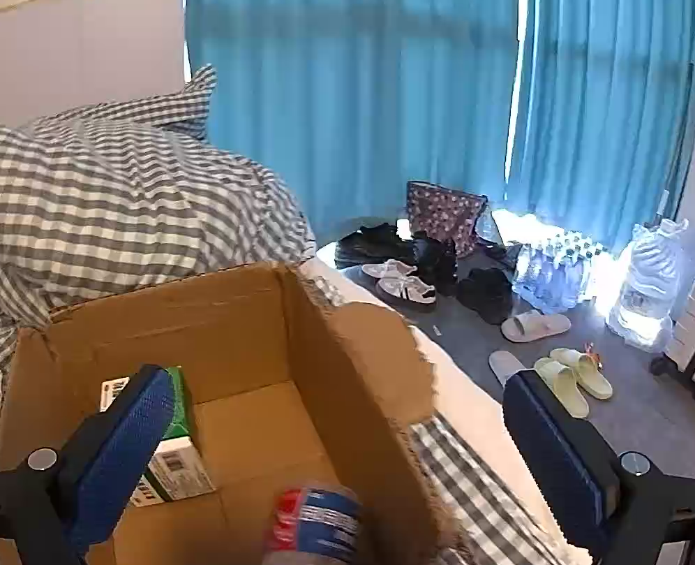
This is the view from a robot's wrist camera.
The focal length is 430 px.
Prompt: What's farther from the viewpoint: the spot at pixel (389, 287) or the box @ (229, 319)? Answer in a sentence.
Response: The spot at pixel (389, 287) lies farther out.

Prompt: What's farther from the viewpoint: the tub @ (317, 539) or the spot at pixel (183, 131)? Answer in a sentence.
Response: The spot at pixel (183, 131) lies farther out.

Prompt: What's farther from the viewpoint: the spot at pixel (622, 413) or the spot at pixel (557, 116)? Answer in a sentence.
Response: The spot at pixel (557, 116) lies farther out.

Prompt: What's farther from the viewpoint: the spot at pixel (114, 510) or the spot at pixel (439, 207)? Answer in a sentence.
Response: The spot at pixel (439, 207) lies farther out.

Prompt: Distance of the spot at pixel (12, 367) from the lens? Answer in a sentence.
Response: It's 26.1 centimetres away.

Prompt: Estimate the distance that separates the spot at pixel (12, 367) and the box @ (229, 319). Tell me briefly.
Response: Looks like 20.1 centimetres.

